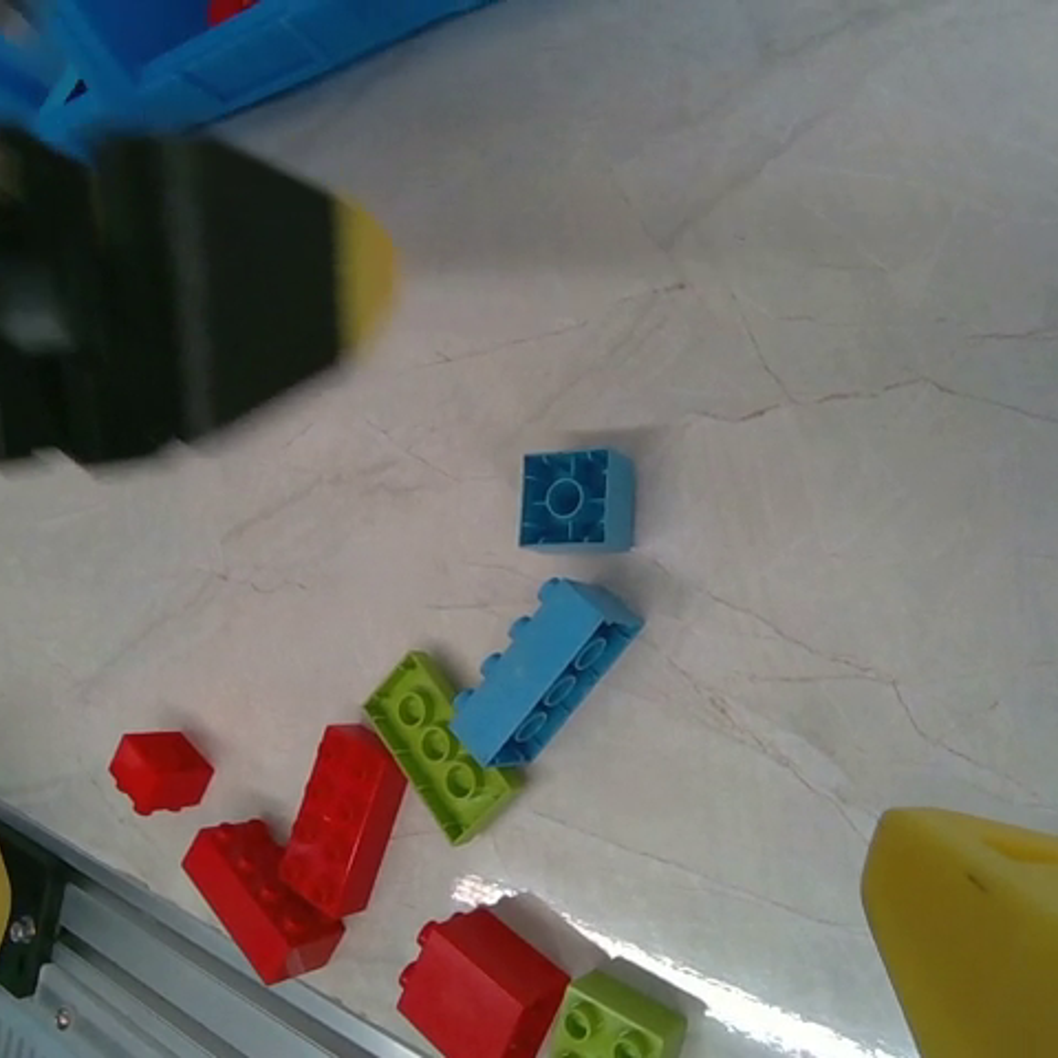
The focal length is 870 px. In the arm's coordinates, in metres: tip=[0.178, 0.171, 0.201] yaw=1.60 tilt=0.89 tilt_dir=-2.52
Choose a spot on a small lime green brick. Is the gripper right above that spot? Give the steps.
Small lime green brick: at (607, 1019)
Where the gripper would land: (813, 781)
Gap right in the image ≈ -0.061 m
Gap up in the image ≈ -0.067 m
Image right, in the arm's axes = (cos(yaw), sin(yaw)) = (cos(1.60), sin(1.60)) = (-0.029, 1.000)
Image up, in the arm's axes = (-sin(yaw), cos(yaw)) = (-1.000, -0.029)
Move = gap right × image right + gap up × image up = -0.061 × (-0.029, 1.000) + (-0.067) × (-1.000, -0.029) = (0.069, -0.059) m
Target = tip + move = (0.178, 0.171) + (0.069, -0.059) = (0.247, 0.112) m
Distance to move = √(0.069² + (-0.059)²) = 0.091 m
Lined up (within 0.02 m)? 0.091 ≥ 0.02, so no
